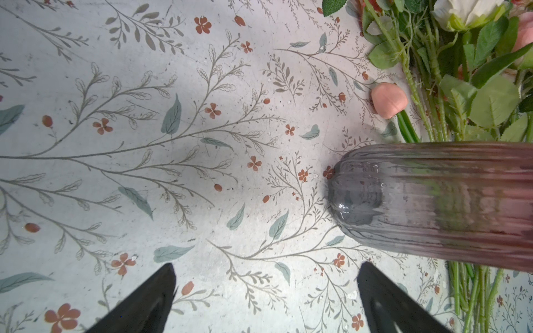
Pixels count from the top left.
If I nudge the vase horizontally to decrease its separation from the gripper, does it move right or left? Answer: Left
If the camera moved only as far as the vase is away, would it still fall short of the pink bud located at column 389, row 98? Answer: Yes
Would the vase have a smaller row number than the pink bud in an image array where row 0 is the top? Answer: No
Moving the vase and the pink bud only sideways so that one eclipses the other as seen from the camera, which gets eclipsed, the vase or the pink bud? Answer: The pink bud
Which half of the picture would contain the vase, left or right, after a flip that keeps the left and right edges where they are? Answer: Right
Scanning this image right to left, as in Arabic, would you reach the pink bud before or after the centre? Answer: Before
